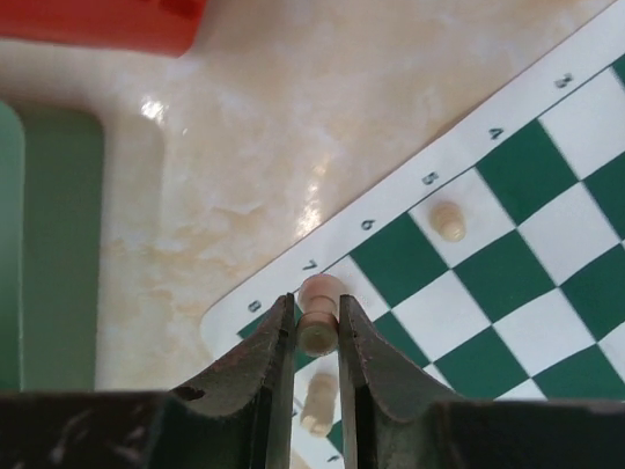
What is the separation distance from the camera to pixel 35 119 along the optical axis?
0.18 meters

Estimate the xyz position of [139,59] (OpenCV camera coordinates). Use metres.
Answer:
(-0.084, -0.085, 0.224)

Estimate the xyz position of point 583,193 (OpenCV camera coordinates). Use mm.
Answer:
(130, -19, 210)

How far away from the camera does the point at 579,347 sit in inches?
8.85

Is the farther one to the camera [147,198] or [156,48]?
[147,198]

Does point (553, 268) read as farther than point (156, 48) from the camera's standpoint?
Yes

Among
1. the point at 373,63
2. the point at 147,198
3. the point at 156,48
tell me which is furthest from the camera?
the point at 147,198

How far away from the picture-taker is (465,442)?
3.2 centimetres

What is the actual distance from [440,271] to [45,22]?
186 millimetres

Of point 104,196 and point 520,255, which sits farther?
point 104,196

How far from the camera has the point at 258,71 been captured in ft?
0.72

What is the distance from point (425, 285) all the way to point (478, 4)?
0.13 metres

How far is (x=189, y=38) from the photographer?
198 mm

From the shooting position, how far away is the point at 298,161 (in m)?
0.22

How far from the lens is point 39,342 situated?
20.5 centimetres

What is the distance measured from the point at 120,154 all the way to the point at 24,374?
0.364 feet

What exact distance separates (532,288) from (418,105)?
0.11 m

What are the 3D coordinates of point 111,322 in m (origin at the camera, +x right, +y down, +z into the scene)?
(-0.112, 0.049, 0.255)

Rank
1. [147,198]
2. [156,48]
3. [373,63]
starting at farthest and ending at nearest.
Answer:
[147,198] → [373,63] → [156,48]

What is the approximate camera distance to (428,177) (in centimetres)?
21.7

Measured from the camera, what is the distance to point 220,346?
0.817 feet

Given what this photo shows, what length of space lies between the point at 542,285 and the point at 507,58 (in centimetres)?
11.0

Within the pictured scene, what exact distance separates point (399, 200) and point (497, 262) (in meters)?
0.06
